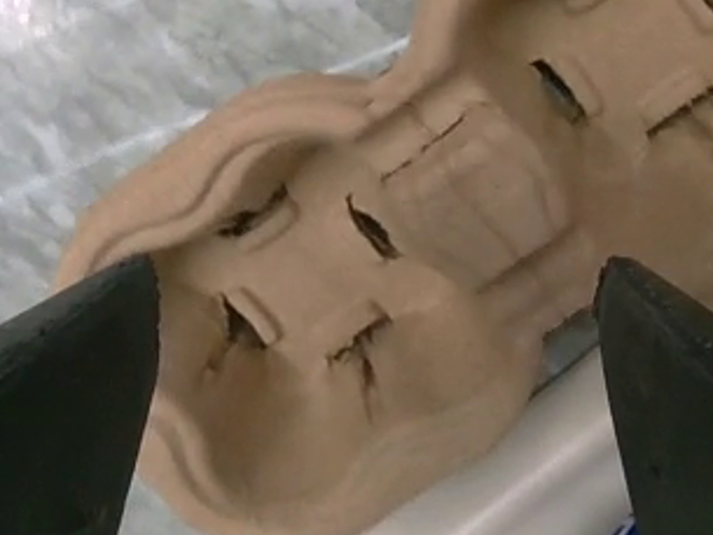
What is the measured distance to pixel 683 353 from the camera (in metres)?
0.101

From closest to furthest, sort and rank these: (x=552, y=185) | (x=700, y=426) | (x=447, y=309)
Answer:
(x=700, y=426) < (x=552, y=185) < (x=447, y=309)

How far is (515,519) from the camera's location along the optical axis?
28.2 centimetres

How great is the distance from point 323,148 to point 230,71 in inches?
2.25

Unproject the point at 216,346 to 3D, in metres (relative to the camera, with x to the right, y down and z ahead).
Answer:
(-0.038, 0.021, 0.256)

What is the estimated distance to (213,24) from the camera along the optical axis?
265mm

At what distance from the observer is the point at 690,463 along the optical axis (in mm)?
100

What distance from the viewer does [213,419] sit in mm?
243

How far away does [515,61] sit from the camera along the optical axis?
232 millimetres

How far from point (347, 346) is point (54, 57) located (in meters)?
0.120

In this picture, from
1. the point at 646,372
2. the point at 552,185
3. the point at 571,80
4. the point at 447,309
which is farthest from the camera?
the point at 447,309

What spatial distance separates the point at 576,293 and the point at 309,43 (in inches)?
4.23

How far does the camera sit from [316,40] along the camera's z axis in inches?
10.44

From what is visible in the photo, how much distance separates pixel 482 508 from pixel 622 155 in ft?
0.375

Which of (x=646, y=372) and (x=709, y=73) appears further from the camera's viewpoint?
(x=709, y=73)

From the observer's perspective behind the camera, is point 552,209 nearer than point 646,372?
No

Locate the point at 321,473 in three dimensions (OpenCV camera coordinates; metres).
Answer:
(-0.009, 0.053, 0.249)

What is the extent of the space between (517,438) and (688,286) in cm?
8.9

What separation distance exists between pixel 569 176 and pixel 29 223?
0.166 meters

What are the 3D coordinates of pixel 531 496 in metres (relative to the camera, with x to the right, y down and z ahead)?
(0.052, 0.067, 0.280)

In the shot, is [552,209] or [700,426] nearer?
[700,426]

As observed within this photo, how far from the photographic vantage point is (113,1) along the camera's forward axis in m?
0.263

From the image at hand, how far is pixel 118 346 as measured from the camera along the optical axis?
0.131 meters
